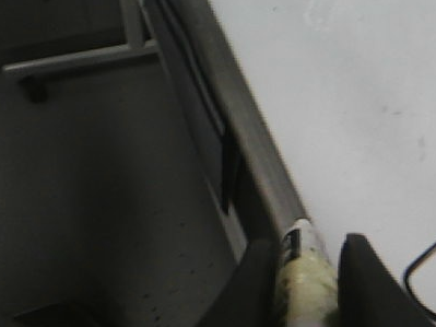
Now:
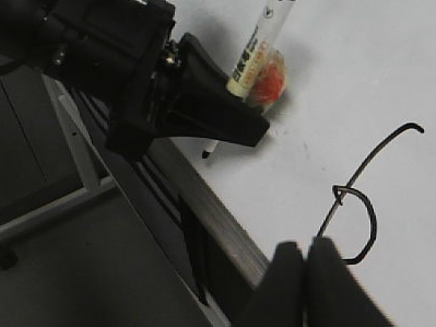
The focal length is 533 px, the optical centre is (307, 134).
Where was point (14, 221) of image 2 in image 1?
[51, 58]
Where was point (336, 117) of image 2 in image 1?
out of view
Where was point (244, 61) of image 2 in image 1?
moved
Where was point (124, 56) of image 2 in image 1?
moved
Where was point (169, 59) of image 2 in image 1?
moved
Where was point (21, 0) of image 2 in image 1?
moved
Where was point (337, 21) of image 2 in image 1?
out of view
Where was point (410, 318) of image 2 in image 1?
out of view
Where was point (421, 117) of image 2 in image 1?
out of view
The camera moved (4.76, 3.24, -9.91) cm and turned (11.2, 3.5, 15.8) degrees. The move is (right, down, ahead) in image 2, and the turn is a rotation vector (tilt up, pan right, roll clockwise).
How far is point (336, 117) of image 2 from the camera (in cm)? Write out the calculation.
Same point in image 1: out of view, so can't triangulate
Depth ≈ 35.0 cm
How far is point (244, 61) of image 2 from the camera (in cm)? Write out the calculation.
Same point in image 1: it moved, so can't triangulate
Depth ≈ 33.0 cm
